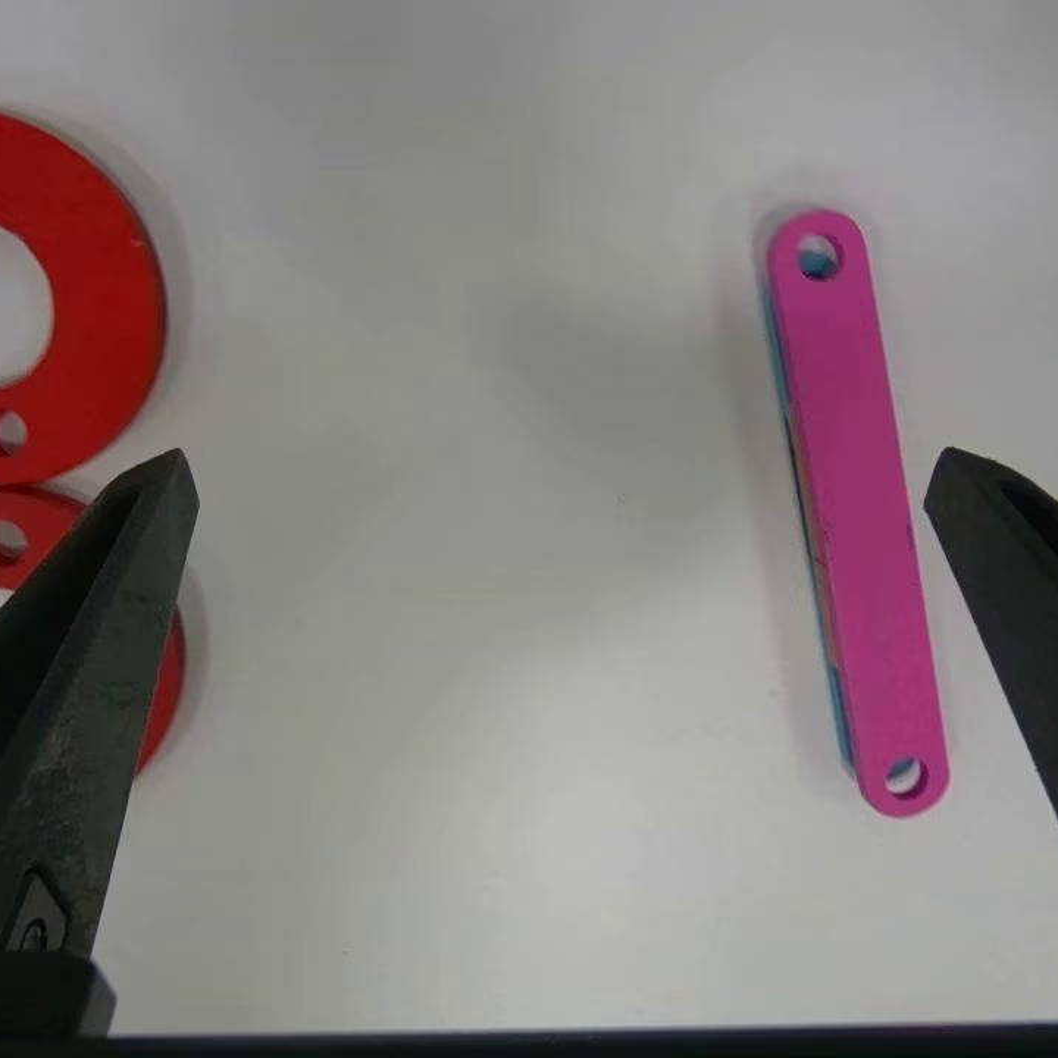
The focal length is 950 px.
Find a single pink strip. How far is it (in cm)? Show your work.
Position in the image: (860, 515)
Opposite edges: (804, 210), (905, 816)
Span in the image = sqrt((905 - 804)**2 + (816 - 210)**2) = 614 px
True span ~ 13.1 cm
Depth = focal length * true span / span in the image = 950 * 13.1 / 614 = 20.3 cm
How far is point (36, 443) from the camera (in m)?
0.187
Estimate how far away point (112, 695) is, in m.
0.093
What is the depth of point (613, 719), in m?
0.210
